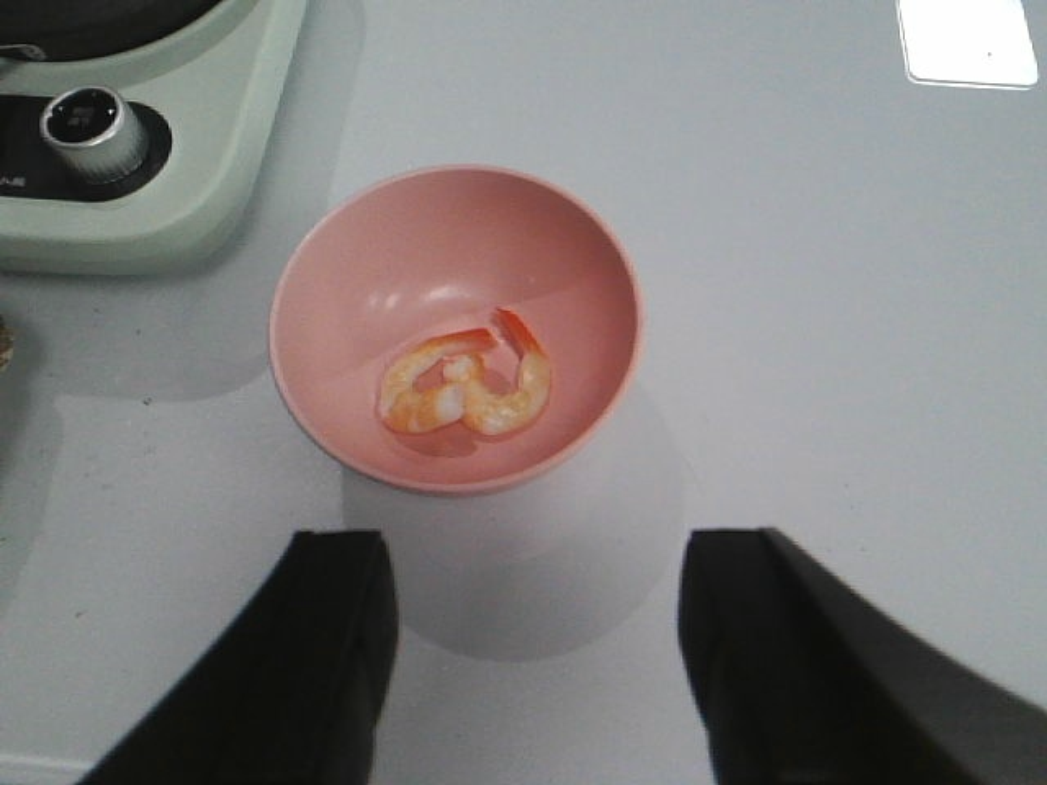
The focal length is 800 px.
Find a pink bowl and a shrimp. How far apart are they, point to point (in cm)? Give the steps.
Pink bowl: at (416, 260), depth ≈ 33.8 cm
Shrimp: at (413, 409), depth ≈ 31.9 cm
Gap in the image plane ≈ 6.2 cm
Depth gap = 33.8 - 31.9 = 1.9 cm
Total distance = √(gap in the image plane² + depth gap²) = √(6.2² + 1.9²) = 6.5 cm
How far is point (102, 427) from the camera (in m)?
0.34
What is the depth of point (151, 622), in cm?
30.4
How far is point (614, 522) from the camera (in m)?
0.32
